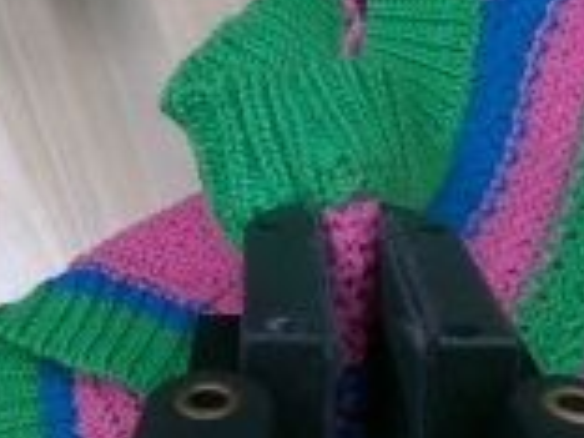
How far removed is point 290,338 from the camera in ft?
0.243

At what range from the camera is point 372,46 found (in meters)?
0.158

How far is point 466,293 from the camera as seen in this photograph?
0.082 m

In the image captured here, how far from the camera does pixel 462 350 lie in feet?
0.240

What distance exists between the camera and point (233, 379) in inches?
2.83

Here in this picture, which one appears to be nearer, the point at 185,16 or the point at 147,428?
the point at 147,428

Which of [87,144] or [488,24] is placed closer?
[488,24]

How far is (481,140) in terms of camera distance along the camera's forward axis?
0.149 metres

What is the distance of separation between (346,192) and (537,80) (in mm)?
69

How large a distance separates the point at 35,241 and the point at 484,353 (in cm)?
15.0

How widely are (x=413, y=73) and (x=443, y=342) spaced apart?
9.0 centimetres

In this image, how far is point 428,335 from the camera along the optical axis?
2.96 inches

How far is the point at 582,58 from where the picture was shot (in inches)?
6.47

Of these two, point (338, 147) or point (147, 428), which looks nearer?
point (147, 428)

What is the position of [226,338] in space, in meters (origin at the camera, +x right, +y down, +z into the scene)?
(-0.007, 0.013, 0.086)

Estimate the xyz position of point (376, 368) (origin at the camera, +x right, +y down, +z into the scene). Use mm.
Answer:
(9, 17, 93)
